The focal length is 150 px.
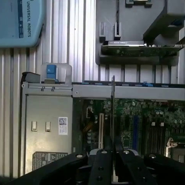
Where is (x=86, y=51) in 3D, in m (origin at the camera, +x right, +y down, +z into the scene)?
(-0.015, -0.102, 0.383)

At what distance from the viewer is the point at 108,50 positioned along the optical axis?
323mm

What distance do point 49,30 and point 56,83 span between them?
0.221 m

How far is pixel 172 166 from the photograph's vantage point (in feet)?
0.280

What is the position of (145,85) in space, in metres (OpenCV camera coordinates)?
(0.085, -0.012, 0.238)

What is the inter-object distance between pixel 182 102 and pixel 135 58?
0.155 metres

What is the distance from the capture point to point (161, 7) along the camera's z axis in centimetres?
36.4

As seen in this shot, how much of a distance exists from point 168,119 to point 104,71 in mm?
193

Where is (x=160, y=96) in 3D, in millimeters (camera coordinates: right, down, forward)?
(95, 5, 207)

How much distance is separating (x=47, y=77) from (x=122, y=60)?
207 millimetres

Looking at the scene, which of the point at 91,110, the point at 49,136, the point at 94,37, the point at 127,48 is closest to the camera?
the point at 49,136

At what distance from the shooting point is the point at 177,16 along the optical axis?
23.5cm

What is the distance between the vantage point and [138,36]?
1.204 feet

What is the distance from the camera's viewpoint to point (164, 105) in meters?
0.354

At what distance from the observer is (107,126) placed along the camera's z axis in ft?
1.175

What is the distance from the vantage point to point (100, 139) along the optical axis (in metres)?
0.348

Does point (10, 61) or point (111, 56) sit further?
point (10, 61)

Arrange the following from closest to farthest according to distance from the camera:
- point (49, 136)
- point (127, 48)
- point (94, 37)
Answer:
point (49, 136) → point (127, 48) → point (94, 37)

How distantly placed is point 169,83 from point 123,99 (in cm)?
12.9

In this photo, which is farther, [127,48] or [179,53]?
[179,53]

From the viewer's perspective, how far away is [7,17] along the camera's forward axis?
357 millimetres

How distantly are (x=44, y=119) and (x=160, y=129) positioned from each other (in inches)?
10.69

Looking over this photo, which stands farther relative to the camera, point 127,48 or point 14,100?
point 14,100
